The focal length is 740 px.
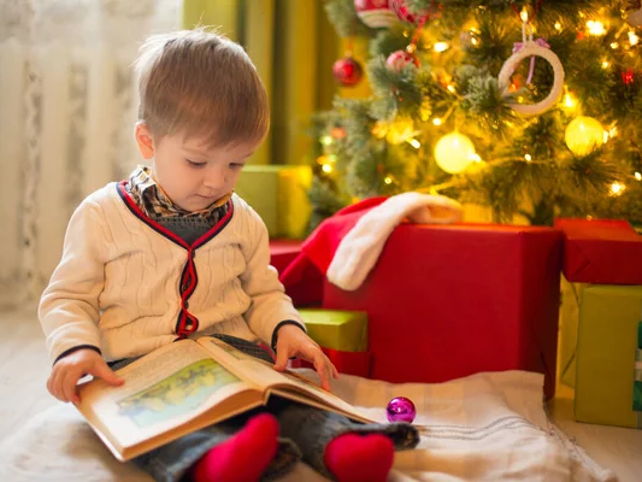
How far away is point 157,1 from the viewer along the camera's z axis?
76.5 inches

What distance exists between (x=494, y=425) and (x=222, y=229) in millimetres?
512

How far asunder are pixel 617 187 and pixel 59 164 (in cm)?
138

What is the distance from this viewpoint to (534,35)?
1.51 m

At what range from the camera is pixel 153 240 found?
1090 mm

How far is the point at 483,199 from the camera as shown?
1668 mm

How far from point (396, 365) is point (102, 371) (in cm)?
63

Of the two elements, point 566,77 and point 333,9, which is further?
point 333,9

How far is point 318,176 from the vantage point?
6.63 ft

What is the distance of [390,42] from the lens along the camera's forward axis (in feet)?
5.57

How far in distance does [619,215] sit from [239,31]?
107 cm

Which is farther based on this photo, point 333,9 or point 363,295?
point 333,9

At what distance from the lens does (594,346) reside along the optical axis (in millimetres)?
1274

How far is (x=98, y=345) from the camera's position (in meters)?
1.00

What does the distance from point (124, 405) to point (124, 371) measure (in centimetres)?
9

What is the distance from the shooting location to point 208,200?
1.09m

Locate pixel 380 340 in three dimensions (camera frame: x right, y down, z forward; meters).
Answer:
(0.11, 0.19, 1.43)

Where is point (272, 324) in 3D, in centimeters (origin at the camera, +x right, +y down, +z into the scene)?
(-8, 13, 116)

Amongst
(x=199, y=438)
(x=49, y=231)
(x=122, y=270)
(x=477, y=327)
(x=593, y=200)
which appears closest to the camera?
(x=199, y=438)

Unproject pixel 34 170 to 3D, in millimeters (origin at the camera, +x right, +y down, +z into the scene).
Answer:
(-761, -187, 1970)

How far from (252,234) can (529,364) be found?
1.80 ft

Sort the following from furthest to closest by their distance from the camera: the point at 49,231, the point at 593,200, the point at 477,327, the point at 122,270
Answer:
1. the point at 49,231
2. the point at 593,200
3. the point at 477,327
4. the point at 122,270

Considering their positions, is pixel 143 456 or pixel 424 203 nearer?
pixel 143 456
